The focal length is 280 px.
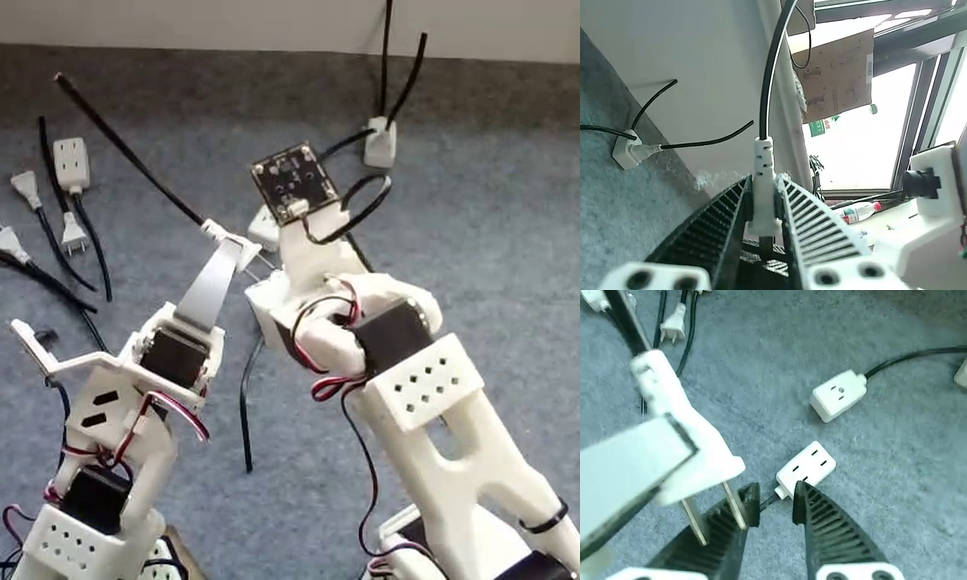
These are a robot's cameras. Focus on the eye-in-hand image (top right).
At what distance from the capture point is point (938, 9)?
2.284ft

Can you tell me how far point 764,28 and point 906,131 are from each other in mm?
931

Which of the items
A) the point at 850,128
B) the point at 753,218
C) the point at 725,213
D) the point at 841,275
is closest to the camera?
the point at 841,275

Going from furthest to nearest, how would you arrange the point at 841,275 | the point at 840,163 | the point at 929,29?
the point at 840,163, the point at 929,29, the point at 841,275

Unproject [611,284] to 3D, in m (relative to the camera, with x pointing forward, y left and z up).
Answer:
(0.068, 0.040, -0.034)

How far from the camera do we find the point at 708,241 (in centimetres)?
9.0

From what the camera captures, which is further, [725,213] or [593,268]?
[593,268]

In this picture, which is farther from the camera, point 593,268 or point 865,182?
point 865,182

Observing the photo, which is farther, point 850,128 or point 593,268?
point 850,128

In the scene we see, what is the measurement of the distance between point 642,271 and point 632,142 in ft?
1.081

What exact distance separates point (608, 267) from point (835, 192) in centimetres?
135.9

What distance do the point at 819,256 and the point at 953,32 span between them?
2.728 feet

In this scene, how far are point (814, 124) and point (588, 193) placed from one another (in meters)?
0.499

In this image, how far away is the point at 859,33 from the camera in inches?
20.00

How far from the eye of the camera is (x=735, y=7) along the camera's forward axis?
0.407 metres

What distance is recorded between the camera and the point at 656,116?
491mm

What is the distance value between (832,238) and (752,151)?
1.776ft

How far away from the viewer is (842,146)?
4.047 feet

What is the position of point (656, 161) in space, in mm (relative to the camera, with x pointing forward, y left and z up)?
(472, 198, -27)

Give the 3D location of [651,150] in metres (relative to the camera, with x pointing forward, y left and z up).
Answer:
(0.357, 0.155, -0.007)

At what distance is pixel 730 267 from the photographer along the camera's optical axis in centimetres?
9.1

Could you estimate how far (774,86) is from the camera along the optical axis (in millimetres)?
484

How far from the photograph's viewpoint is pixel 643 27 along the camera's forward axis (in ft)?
1.280
